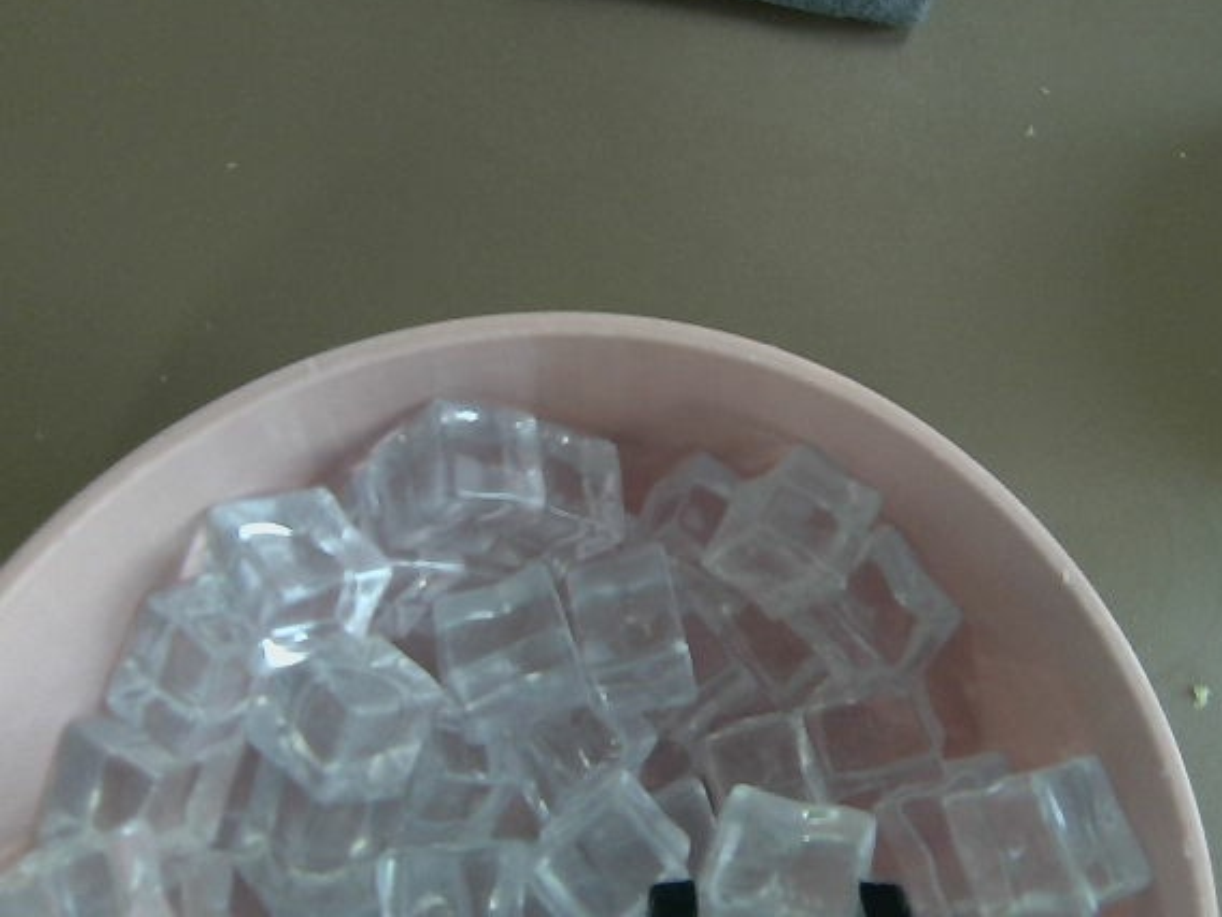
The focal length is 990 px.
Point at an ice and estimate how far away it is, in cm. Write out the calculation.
Location: (786, 545)
Opposite edges: (749, 595), (838, 468)
Size in pixels = √((838 - 749)² + (595 - 468)²) = 155 px
Physical size ≈ 3.0 cm
Distance from the camera = focal length · physical size / size in pixels = 990 · 3.0 / 155 = 19.2 cm
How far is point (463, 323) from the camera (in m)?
0.150
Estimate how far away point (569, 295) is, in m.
0.254
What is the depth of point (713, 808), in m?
0.204
